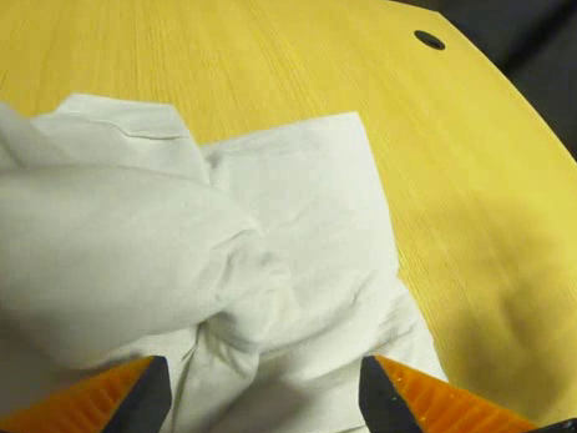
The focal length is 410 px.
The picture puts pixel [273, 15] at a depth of 41.7 centimetres.
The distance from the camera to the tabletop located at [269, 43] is 38.1 centimetres.
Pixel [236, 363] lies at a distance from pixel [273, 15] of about 42.2 centimetres.
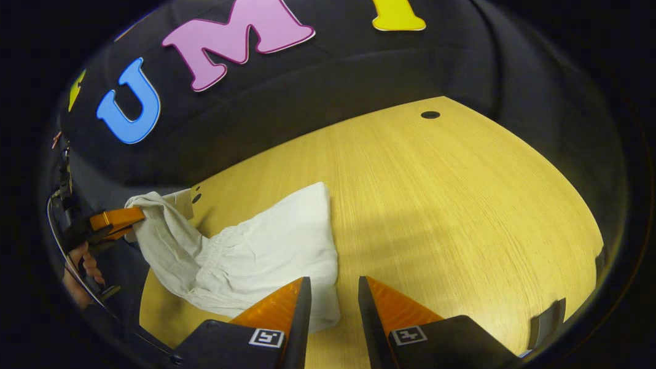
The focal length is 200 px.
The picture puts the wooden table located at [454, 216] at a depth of 24.0 centimetres.
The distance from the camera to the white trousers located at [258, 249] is 30.1 centimetres.
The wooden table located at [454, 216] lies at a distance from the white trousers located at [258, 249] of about 31.6 centimetres.
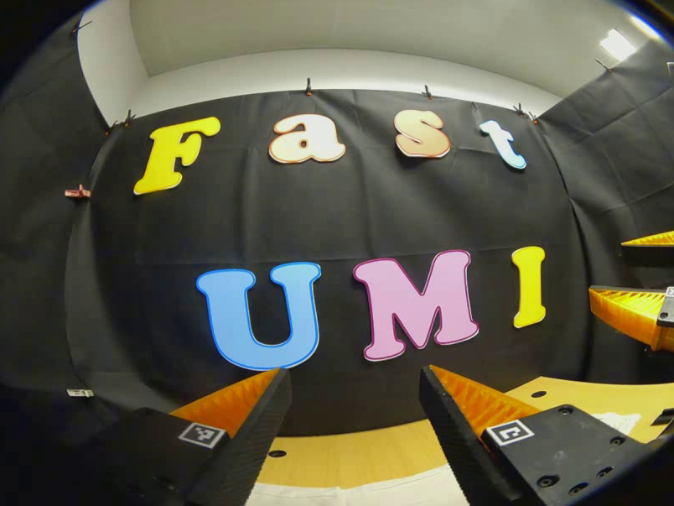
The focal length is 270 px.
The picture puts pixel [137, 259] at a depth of 68.4 centimetres.
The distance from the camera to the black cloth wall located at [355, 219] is 73.7 centimetres.
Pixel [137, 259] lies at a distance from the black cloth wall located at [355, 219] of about 70.6 centimetres.
